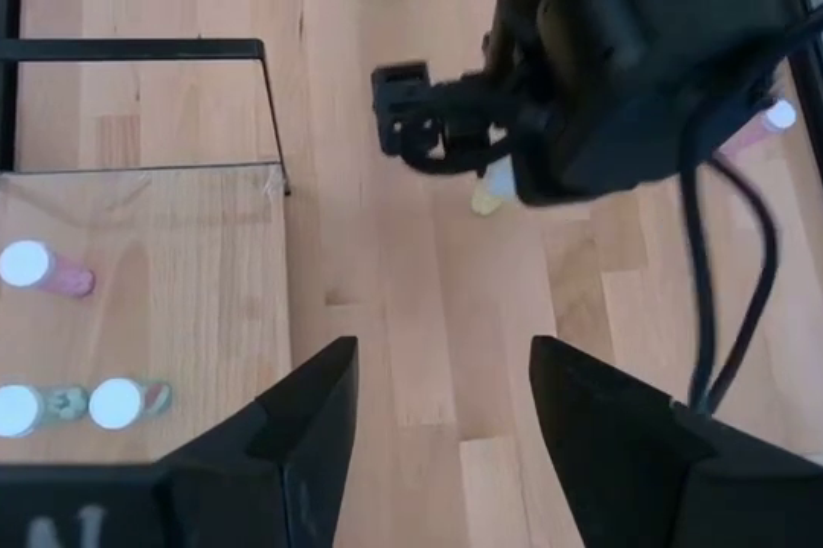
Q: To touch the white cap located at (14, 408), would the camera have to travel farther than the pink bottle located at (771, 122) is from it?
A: no
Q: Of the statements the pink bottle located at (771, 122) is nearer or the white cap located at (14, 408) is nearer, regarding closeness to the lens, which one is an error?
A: the pink bottle is nearer
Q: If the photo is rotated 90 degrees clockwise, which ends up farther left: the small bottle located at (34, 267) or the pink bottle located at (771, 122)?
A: the small bottle
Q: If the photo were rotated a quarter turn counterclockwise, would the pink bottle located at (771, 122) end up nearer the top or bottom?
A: top
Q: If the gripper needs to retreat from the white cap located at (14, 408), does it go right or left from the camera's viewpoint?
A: right
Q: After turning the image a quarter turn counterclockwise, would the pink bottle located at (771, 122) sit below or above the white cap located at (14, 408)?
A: above
